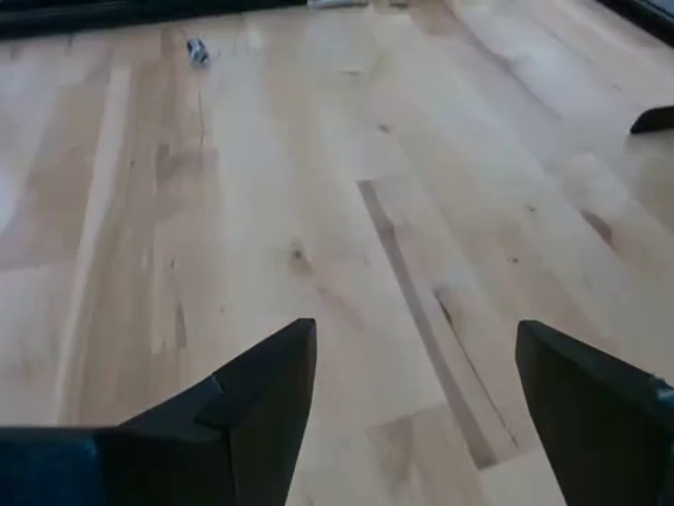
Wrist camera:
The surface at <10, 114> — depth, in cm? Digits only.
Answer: 39.8
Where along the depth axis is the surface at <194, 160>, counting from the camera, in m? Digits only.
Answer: 0.341
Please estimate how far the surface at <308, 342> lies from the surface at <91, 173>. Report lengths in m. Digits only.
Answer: 0.305
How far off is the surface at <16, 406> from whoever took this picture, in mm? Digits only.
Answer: 221
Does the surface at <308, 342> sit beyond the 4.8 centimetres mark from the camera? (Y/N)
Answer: Y
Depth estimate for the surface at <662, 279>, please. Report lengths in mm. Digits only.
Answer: 241
